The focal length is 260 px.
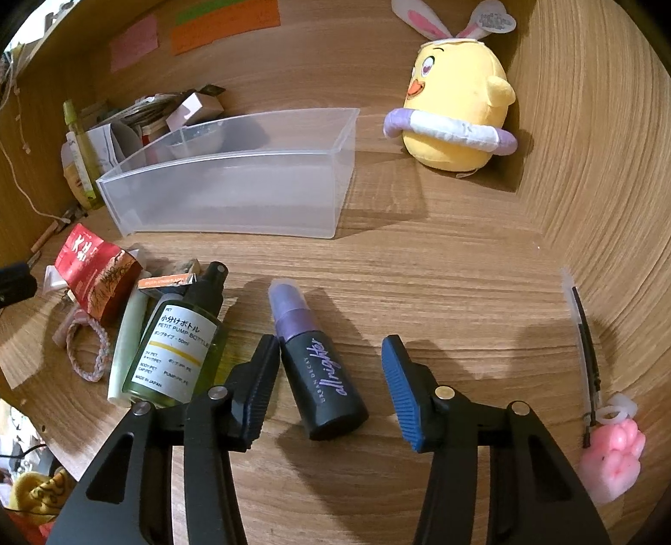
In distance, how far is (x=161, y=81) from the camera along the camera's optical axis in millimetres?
320

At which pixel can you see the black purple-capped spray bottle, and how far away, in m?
[315,357], 0.100 m

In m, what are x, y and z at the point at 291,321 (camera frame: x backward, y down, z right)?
(-0.119, 0.023, -0.020)

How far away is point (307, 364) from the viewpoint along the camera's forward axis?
0.098m

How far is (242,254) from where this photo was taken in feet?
0.652

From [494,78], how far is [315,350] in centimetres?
25.3

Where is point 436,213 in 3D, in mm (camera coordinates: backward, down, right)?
(-228, -54, 93)

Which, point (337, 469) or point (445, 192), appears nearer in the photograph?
point (337, 469)

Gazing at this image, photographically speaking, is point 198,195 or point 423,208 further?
point 423,208

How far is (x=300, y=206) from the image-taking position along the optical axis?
0.612 feet

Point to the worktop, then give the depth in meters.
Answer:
(419, 271), 0.176 meters

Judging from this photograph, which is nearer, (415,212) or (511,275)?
(511,275)

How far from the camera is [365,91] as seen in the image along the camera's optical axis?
33.6 cm

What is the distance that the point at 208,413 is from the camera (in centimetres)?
6.1

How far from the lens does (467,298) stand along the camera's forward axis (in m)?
0.156

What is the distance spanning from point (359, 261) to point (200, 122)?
0.374m

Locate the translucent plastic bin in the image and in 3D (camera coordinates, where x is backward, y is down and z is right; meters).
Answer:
(231, 185), at (-0.179, -0.065, -0.077)

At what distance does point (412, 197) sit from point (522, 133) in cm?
17.3

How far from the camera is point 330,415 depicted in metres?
0.084

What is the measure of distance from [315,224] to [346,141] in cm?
6.6
